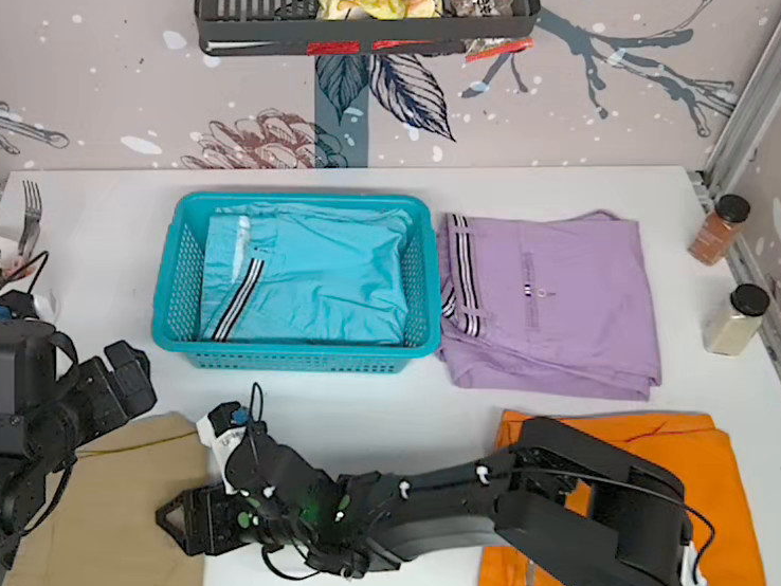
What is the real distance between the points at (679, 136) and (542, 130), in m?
0.22
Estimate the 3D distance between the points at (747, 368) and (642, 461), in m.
0.59
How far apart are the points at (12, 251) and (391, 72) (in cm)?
59.7
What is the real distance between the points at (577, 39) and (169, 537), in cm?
86.9
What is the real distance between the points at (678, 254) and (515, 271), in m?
0.26
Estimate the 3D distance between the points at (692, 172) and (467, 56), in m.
0.56
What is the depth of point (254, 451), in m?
0.72
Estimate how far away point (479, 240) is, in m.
1.13
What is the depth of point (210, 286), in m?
1.06
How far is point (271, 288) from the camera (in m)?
1.05
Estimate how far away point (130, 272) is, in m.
1.11
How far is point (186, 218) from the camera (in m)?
1.07
